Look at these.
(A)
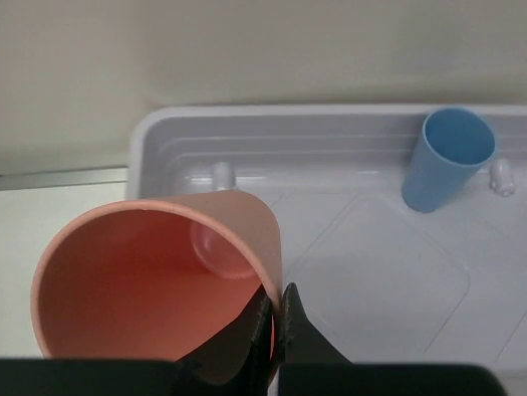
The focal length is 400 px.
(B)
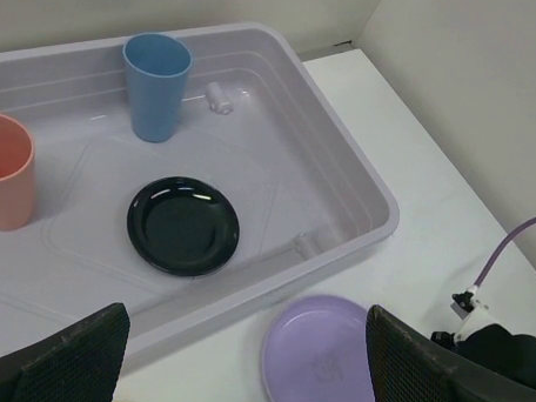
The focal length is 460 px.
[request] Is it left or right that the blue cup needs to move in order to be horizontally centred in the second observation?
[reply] right
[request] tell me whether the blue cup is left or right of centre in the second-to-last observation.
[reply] right
